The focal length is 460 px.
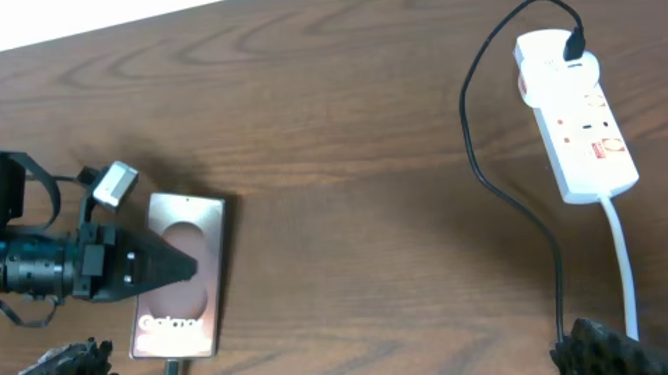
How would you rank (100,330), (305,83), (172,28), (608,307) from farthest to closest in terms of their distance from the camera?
1. (172,28)
2. (305,83)
3. (100,330)
4. (608,307)

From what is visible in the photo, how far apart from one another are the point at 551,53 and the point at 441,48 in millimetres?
143

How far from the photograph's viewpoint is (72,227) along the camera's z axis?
21.69 inches

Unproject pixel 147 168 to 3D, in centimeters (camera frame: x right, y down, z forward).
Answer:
(-23.7, -2.4, 57.2)

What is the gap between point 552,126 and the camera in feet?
1.505

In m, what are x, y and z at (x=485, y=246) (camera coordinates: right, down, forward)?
(0.145, 0.058, 0.438)

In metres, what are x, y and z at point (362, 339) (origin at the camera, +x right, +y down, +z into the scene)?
(0.026, 0.142, 0.418)

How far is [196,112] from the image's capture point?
0.602 meters

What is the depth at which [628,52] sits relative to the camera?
1.682ft

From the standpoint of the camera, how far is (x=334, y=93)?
0.571m

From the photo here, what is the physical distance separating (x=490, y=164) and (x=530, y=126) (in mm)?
62

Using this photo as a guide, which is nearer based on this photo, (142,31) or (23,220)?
(23,220)

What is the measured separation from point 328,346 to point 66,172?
16.93 inches

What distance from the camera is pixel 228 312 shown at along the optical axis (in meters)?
0.457

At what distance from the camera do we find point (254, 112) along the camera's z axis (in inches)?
22.92

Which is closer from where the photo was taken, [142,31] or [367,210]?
[367,210]

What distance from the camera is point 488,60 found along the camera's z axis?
1.795 feet

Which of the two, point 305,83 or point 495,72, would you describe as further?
point 305,83

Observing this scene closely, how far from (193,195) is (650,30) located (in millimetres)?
552

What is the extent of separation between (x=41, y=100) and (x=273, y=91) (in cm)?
37.8

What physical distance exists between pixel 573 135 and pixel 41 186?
0.644 m

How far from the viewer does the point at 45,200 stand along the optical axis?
0.582 meters

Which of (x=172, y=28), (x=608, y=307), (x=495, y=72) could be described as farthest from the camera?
(x=172, y=28)
